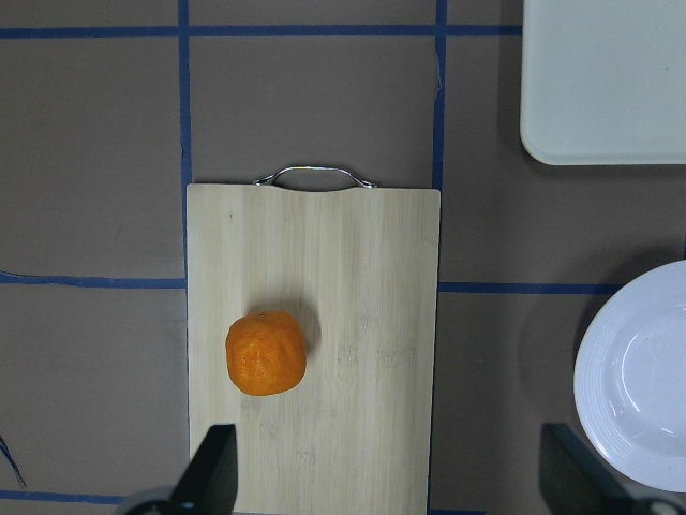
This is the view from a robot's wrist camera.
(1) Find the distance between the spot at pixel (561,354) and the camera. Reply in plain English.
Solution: The image puts the spot at pixel (561,354) at a depth of 48.8cm.
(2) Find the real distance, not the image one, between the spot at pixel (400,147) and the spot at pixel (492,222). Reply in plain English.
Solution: In the real scene, the spot at pixel (400,147) and the spot at pixel (492,222) are separated by 11.4cm, point to point.
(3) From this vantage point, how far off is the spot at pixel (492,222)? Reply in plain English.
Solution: The scene depth at the spot at pixel (492,222) is 47.7cm.
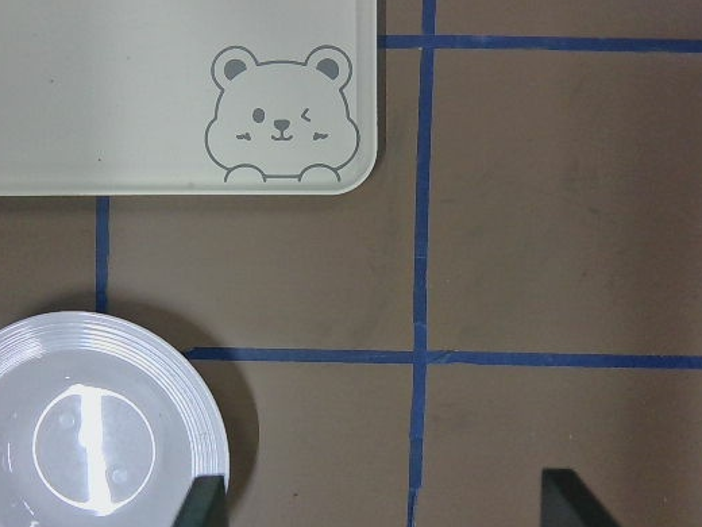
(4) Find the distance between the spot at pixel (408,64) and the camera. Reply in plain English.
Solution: The image puts the spot at pixel (408,64) at a depth of 47.3cm.
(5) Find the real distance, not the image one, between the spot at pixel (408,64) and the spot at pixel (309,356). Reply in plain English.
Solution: In the real scene, the spot at pixel (408,64) and the spot at pixel (309,356) are separated by 23.3cm, point to point.
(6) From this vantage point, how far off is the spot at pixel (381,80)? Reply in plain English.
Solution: The scene depth at the spot at pixel (381,80) is 47.3cm.
